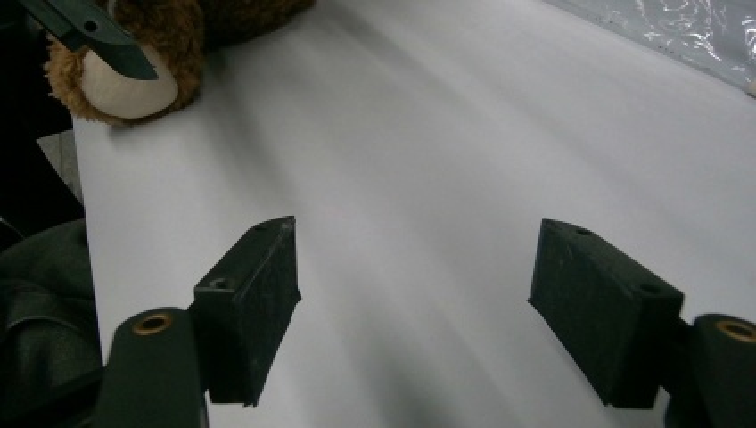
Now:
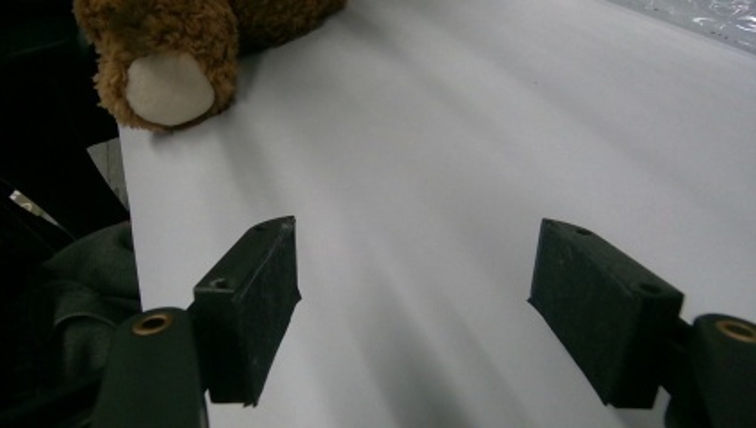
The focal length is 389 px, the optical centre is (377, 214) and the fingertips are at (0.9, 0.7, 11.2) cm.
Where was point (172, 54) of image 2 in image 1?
[133, 45]
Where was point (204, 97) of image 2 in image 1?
[166, 90]
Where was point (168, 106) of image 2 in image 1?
[127, 98]
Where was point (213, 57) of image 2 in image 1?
[176, 50]
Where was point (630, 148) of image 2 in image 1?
[589, 155]
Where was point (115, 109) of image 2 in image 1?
[68, 100]
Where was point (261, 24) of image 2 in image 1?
[227, 17]
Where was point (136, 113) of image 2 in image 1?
[92, 104]
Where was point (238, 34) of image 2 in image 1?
[203, 27]
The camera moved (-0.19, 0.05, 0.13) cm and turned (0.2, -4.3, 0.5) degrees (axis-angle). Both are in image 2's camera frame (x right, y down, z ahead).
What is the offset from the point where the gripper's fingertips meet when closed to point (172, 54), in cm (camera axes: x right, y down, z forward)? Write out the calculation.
In image 1: (133, 45)
Lens distortion: small
Without the rotation = (133, 45) rotated by (-0.2, 4.3, -0.5) degrees = (171, 56)
Shift in y = 56 - 54 = 2 px, too small to triangulate
Depth ≈ 22.1 cm
Right of the camera ≈ -11.8 cm
Down from the camera ≈ -9.2 cm
Offset = (right, down, depth) - fingertips = (-11.8, -9.2, 22.1) - (0.9, 0.7, 11.2) = (-12.7, -9.9, 10.9) cm
If I closed now, would that point be between the fingertips? no
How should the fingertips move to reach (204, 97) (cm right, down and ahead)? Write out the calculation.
In image 1: (166, 90)
Lens distortion: small
Without the rotation = (166, 90) rotated by (-0.2, 4.3, -0.5) degrees = (202, 98)
Shift in x = 202 - 204 = -2 px, too small to triangulate
Depth ≈ 24.0 cm
Right of the camera ≈ -10.8 cm
Down from the camera ≈ -7.3 cm
Offset = (right, down, depth) - fingertips = (-10.8, -7.3, 24.0) - (0.9, 0.7, 11.2) = (-11.7, -8.0, 12.8) cm
If I closed now, would that point be between the fingertips? no
